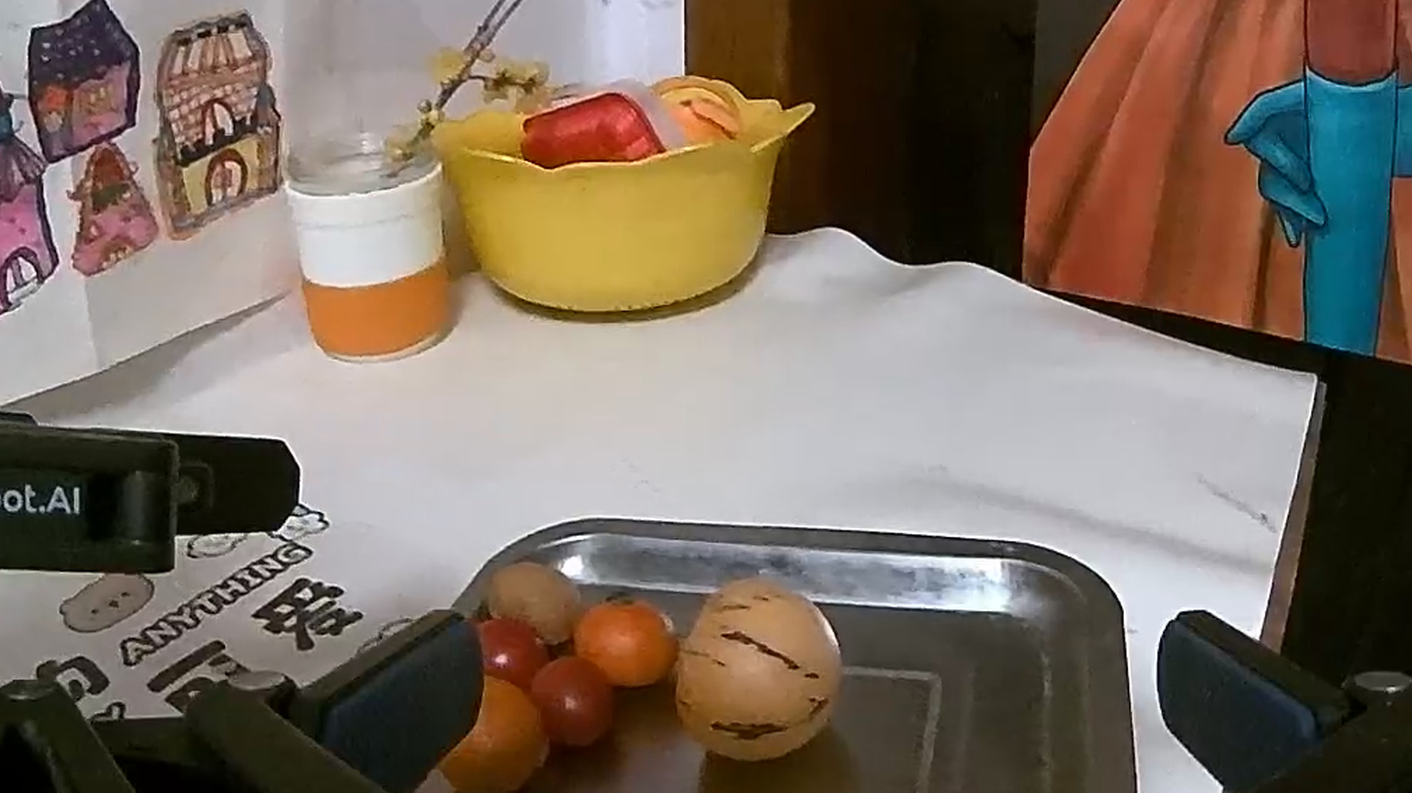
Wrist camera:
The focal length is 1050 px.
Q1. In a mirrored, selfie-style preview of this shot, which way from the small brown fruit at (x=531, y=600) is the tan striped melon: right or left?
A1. left

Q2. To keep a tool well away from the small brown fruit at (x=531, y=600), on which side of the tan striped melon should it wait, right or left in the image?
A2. right

